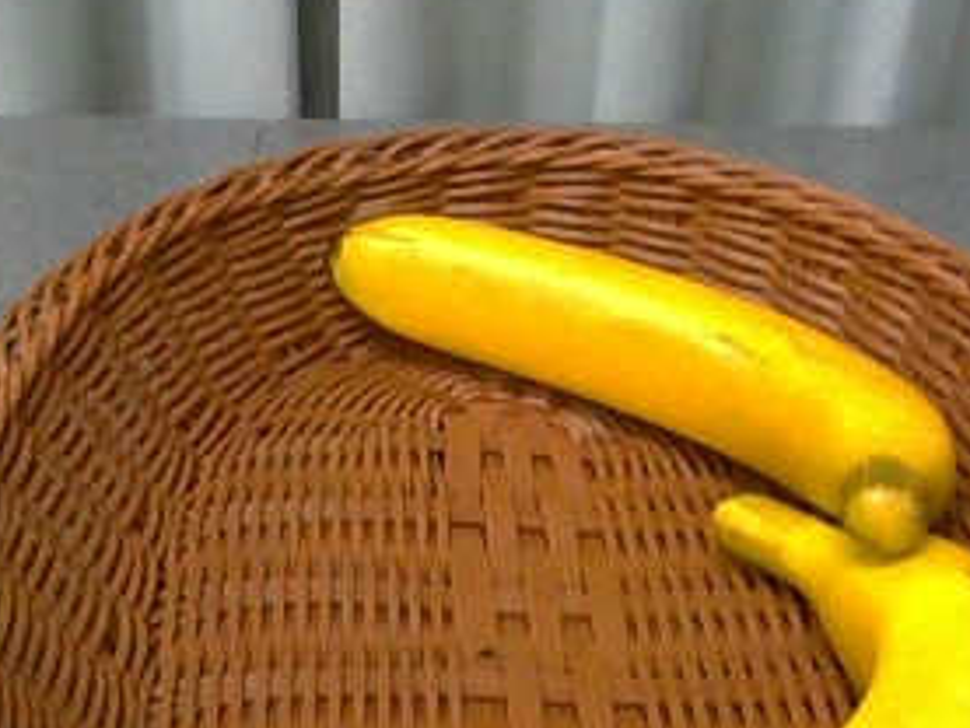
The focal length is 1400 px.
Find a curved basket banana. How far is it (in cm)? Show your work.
Pixel: (709, 362)
Endpoints: (625, 411), (685, 277)
Size in pixels = √((685 − 625)² + (411 − 277)²) = 147 px
Real size ≈ 4.0 cm
Distance = focal length × real size ÷ size in pixels = 1400 × 4.0 ÷ 147 = 38.1 cm
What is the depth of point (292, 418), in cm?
39.5
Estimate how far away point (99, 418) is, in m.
0.349
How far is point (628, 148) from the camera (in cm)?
41.9
